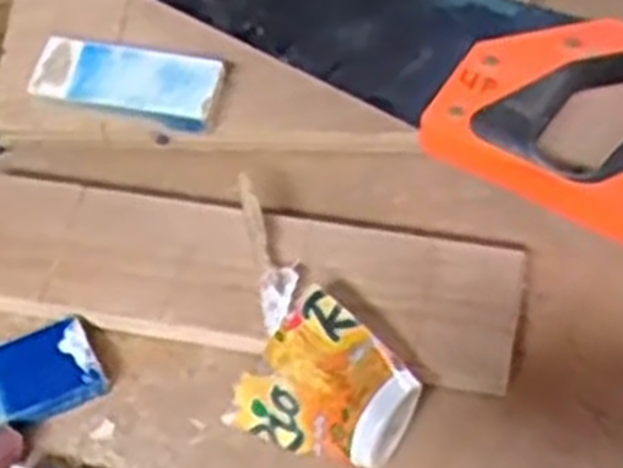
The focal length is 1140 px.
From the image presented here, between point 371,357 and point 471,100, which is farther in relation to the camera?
point 471,100

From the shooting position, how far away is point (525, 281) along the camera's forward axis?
1.773 ft

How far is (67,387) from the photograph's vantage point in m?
0.510

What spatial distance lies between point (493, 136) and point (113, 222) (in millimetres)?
189

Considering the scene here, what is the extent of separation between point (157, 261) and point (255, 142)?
0.087m

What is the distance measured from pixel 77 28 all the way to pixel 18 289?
0.516 feet

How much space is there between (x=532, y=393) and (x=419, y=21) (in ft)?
0.668

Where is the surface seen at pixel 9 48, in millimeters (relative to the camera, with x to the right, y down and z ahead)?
(-161, -99, 603)

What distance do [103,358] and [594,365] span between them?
8.91 inches

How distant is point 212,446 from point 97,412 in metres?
0.056

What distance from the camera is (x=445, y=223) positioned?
1.889 feet

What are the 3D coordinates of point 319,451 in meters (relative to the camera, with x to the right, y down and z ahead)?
(0.003, 0.093, 0.488)

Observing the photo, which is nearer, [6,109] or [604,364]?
[604,364]

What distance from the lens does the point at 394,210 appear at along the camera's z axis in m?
0.582

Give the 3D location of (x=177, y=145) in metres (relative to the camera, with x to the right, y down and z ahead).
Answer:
(-0.070, -0.046, 0.588)

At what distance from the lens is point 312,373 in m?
0.487

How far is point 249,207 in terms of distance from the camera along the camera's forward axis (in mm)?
542

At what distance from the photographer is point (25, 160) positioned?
597 millimetres

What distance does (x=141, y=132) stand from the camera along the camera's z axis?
22.90 inches

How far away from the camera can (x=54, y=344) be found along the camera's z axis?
522mm

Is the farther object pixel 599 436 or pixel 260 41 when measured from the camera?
pixel 260 41
